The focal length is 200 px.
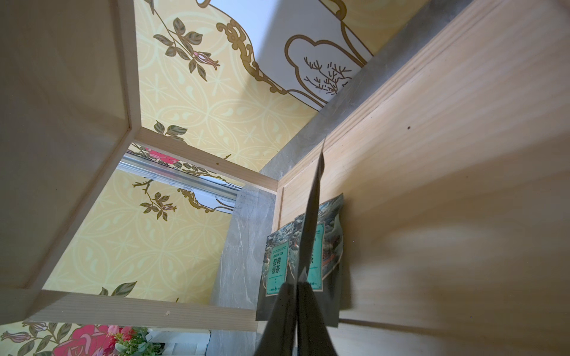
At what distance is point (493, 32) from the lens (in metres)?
0.109

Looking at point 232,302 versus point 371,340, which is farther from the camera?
point 232,302

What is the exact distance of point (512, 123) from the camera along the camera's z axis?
0.090 m

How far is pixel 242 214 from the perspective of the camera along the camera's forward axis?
0.530 m

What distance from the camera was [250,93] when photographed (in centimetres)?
35.8

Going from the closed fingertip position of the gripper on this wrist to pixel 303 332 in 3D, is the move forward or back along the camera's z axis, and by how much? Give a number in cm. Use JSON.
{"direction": "back", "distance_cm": 3.0}

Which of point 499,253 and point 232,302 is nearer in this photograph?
point 499,253

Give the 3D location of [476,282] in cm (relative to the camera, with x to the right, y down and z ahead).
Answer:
(7.7, 4.0, 8.3)

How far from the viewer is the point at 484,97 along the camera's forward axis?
10.3cm

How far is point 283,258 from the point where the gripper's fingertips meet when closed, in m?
0.124

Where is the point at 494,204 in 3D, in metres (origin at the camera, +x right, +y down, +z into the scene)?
(0.088, 0.010, 0.086)

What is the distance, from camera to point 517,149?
0.086 m

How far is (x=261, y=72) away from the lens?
0.320 meters

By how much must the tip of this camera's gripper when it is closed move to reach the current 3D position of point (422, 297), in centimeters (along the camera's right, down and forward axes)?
(6.4, 0.4, 0.3)

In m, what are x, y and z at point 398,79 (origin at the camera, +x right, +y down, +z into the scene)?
(0.084, -0.073, 0.158)

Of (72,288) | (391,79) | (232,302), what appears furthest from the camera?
(72,288)

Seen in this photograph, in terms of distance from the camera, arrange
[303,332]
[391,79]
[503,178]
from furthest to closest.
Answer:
[391,79] → [503,178] → [303,332]

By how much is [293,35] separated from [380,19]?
108 millimetres

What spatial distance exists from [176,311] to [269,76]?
0.313 m

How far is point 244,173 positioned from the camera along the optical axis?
28.9 centimetres

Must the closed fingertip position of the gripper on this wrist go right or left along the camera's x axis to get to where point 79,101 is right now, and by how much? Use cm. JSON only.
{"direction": "left", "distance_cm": 13.6}

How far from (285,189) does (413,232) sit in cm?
18.8

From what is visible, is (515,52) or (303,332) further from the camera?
(515,52)

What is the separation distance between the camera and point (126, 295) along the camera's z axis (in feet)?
1.677

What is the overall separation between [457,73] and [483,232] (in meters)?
0.088

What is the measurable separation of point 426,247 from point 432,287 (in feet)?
0.057

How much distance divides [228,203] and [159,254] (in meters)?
0.243
